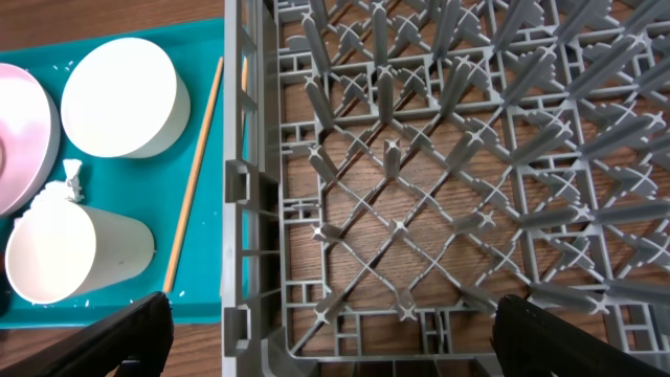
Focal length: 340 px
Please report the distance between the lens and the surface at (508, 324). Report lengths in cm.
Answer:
~9 cm
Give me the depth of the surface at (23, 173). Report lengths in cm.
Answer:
~37 cm
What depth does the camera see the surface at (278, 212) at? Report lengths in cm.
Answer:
~31 cm
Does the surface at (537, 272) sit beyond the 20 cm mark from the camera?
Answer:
yes
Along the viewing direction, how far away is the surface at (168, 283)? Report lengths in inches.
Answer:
~13 in
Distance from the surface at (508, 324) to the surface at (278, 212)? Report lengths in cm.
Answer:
~24 cm
